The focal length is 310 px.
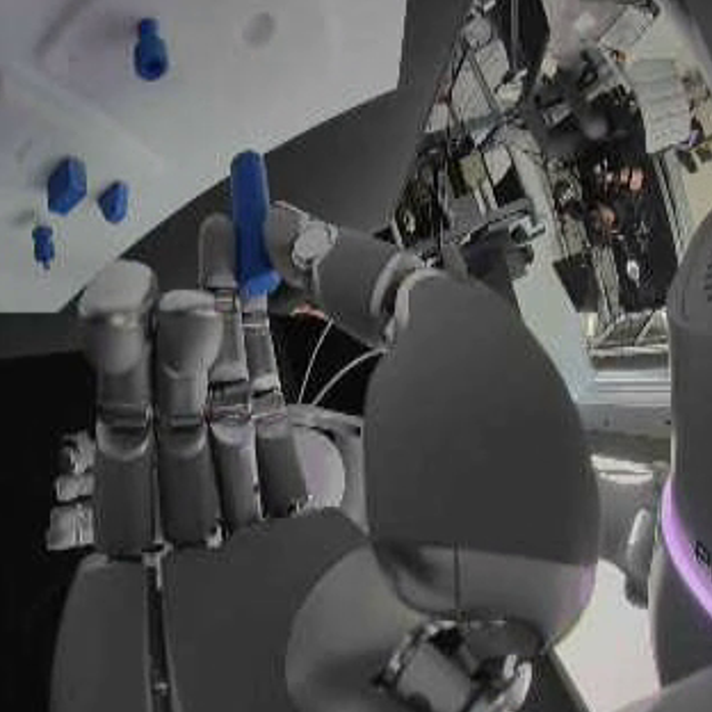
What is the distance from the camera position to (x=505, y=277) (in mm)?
1235

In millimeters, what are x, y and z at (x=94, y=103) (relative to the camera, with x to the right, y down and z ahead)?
(-116, -92, 85)

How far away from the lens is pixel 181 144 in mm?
148

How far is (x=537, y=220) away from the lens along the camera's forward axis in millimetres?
1176

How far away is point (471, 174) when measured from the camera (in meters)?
1.221

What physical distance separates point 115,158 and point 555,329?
3464 millimetres

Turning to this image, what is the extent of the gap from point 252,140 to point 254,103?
3.5cm

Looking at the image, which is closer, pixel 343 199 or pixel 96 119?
pixel 96 119

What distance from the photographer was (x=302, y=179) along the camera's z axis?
10.92 inches

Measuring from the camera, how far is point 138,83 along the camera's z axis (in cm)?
9.2

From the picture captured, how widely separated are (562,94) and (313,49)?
2587 millimetres

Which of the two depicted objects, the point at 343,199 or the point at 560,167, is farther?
the point at 560,167

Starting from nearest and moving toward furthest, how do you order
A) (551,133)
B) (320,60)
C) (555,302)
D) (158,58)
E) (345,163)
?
1. (158,58)
2. (320,60)
3. (345,163)
4. (551,133)
5. (555,302)

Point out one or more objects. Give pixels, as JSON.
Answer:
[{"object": "slim blue peg", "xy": [252, 224]}]

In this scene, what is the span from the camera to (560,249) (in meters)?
2.576

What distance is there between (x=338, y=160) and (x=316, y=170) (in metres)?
0.024

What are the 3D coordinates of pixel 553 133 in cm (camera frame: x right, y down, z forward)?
(149.1, -125.8, 176.6)

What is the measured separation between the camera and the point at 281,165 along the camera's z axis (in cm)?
23.7
